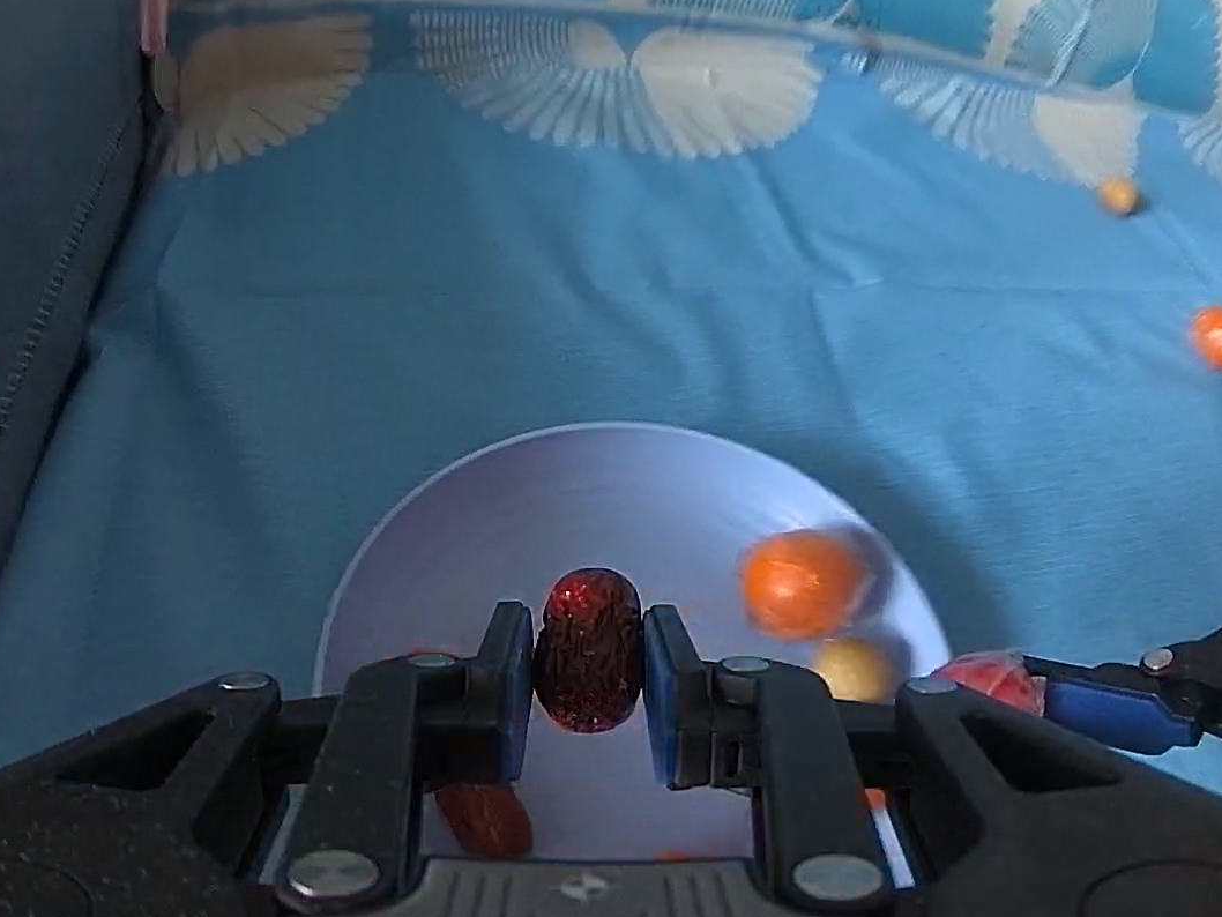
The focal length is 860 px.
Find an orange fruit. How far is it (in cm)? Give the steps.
Position in the image: (804, 581)
Endpoints: (803, 530), (803, 639)
Apparent size = 639 - 530 = 109 px
True size ~ 3.5 cm
Depth = focal length * true size / apparent size = 860 * 3.5 / 109 = 27.6 cm
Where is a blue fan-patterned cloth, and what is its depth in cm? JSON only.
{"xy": [766, 210], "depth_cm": 44.6}
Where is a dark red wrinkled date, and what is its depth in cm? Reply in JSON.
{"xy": [587, 658], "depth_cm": 13.4}
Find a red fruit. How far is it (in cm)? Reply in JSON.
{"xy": [490, 820], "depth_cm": 21.8}
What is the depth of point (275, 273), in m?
0.38
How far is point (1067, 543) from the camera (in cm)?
32.1
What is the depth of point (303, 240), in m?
0.39
